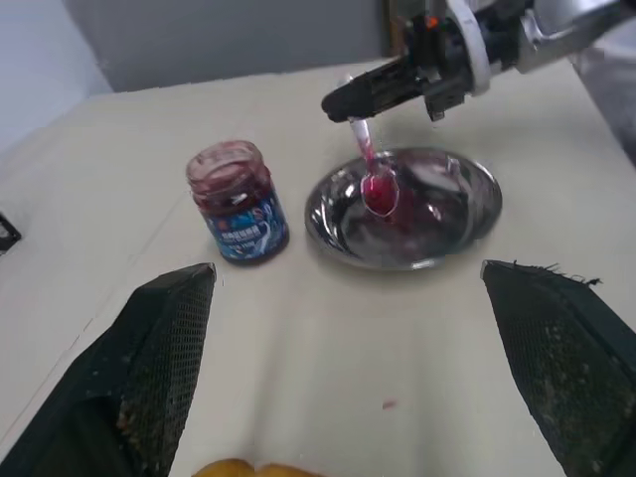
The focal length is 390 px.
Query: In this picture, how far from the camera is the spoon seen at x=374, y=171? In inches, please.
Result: 12.7 inches
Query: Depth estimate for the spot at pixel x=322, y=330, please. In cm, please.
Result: 24.6 centimetres
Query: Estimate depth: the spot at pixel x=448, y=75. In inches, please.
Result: 10.7 inches
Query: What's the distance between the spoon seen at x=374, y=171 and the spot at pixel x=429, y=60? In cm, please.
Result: 9.1 centimetres
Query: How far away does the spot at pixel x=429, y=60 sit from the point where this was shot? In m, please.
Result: 0.269 metres
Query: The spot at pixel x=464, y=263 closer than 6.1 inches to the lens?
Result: no
